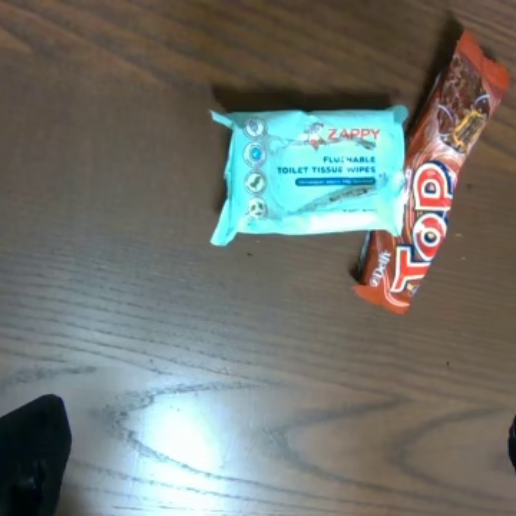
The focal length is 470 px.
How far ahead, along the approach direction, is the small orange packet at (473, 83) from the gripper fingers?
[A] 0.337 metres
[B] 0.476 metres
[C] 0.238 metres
C
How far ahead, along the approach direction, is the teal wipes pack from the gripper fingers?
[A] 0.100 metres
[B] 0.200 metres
B
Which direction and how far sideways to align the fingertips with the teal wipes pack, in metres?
Right by 0.016 metres
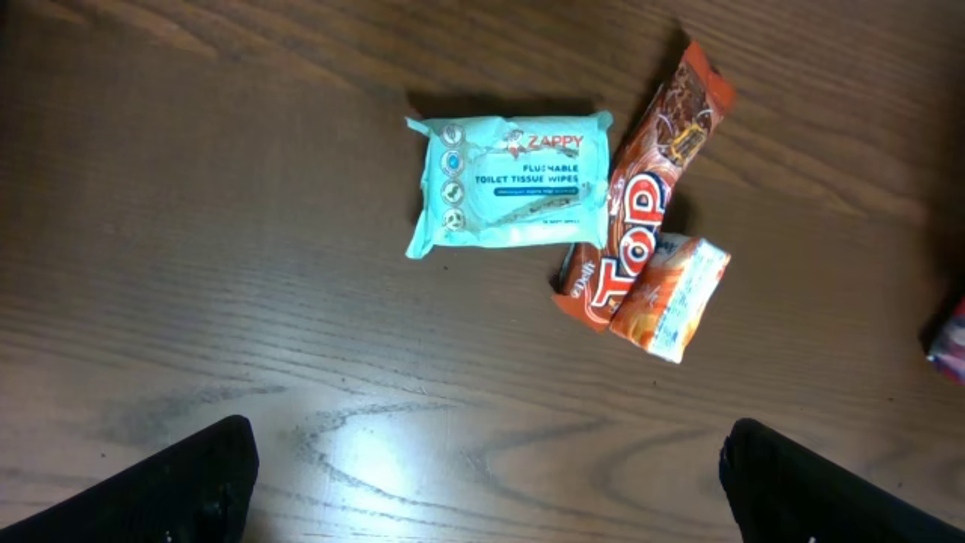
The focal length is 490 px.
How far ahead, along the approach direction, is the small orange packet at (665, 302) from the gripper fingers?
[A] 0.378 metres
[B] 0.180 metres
B
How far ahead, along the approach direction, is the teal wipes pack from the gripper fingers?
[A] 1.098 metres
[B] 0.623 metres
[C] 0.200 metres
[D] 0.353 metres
C
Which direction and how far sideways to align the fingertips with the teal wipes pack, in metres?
Right by 0.016 metres
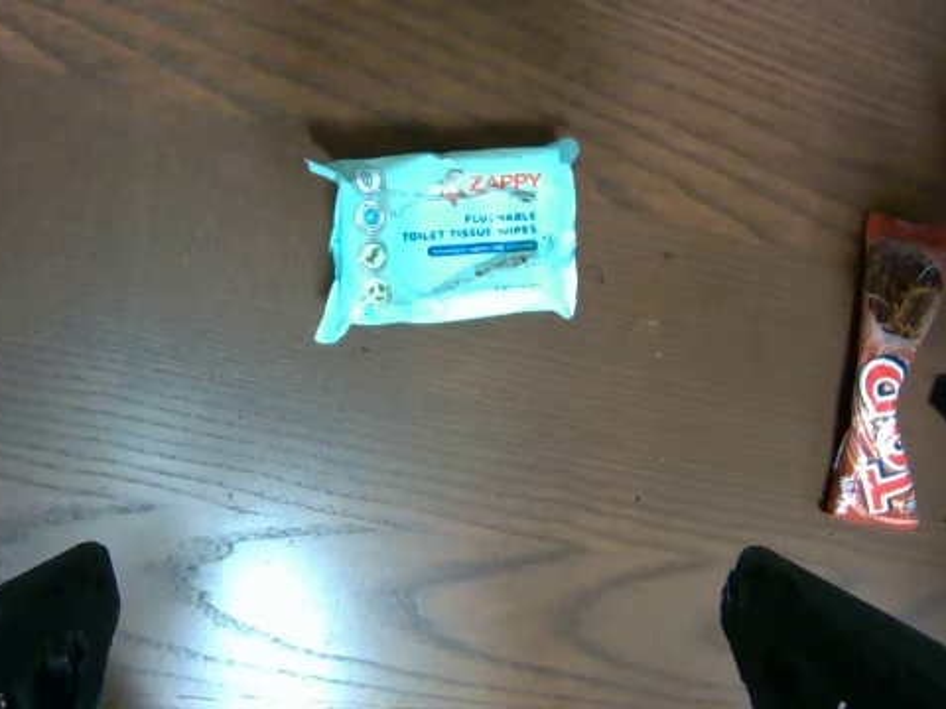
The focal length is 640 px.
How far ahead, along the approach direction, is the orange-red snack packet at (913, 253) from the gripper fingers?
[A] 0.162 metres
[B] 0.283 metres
B
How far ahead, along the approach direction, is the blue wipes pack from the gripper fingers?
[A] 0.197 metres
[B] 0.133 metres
A
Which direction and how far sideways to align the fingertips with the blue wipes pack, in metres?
Right by 0.017 metres
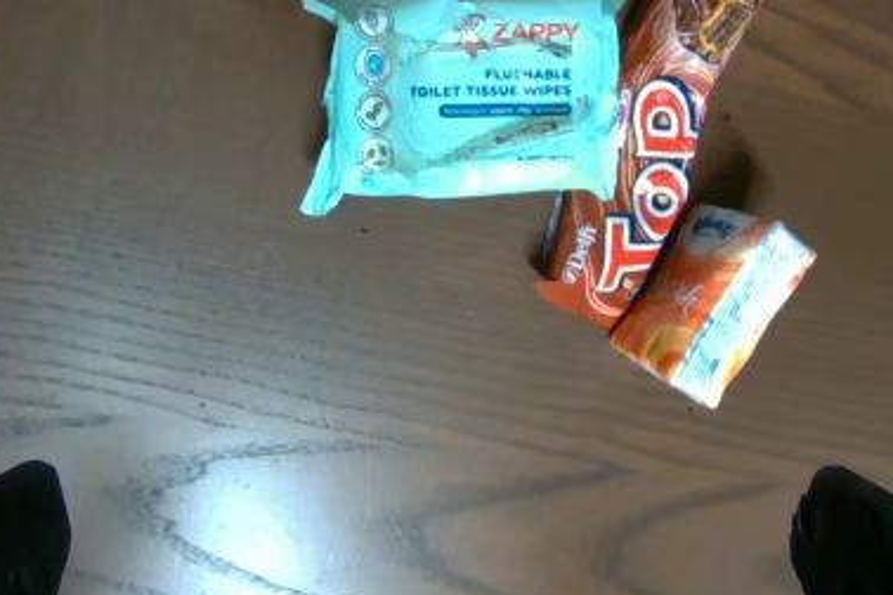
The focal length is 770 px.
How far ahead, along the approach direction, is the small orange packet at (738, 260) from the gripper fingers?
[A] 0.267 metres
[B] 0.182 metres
B
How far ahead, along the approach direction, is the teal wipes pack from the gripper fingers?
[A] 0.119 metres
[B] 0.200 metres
B
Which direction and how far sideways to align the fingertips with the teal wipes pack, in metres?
Right by 0.016 metres
